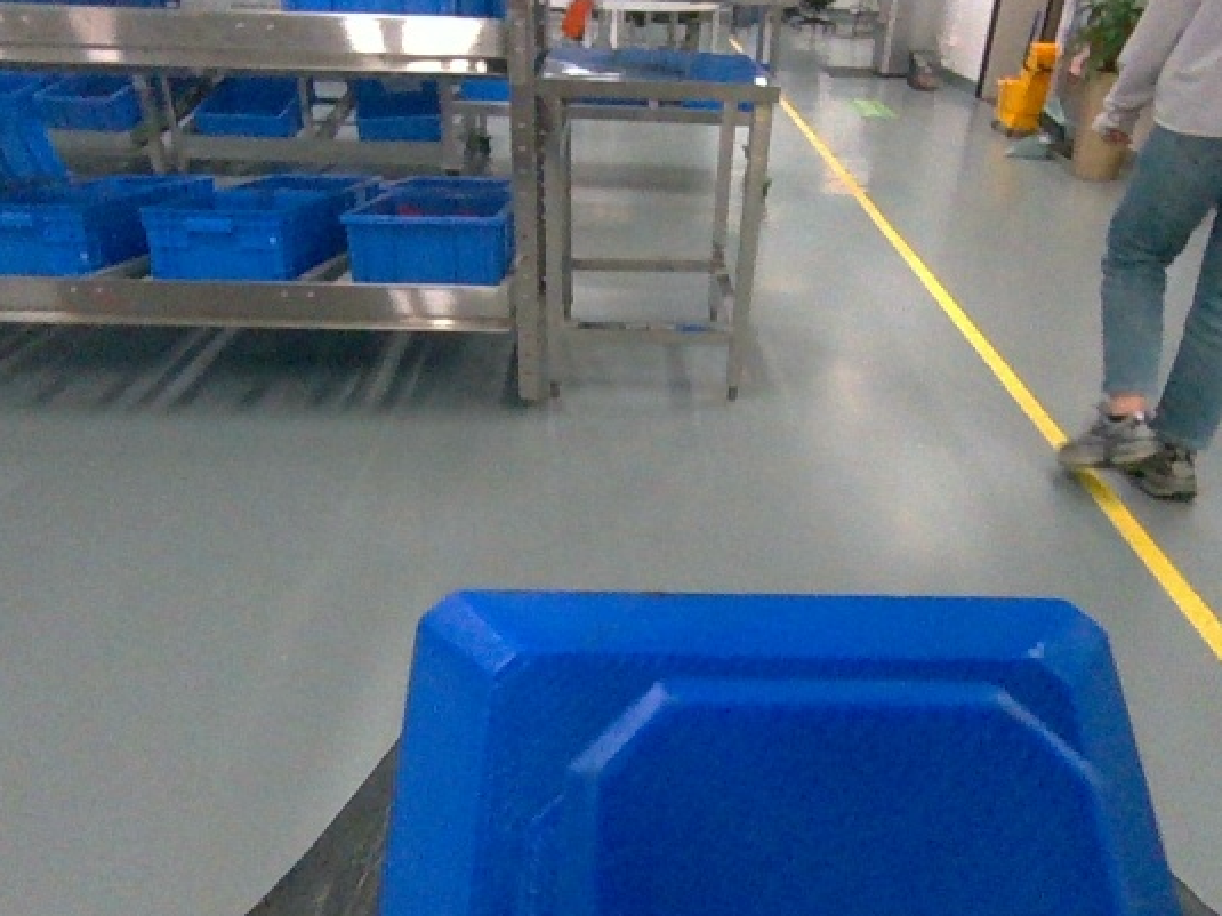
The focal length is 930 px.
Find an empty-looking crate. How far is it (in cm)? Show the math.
Pixel: (430, 229)
Opposite edges: (348, 231), (512, 231)
Size in the image = 512 - 348 = 164 px
Actual size: about 35.9 cm
Distance from the camera = focal length * actual size / size in the image = 930 * 35.9 / 164 = 203.6 cm
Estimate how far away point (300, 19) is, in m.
1.750
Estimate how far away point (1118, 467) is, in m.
2.104
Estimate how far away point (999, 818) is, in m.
0.062
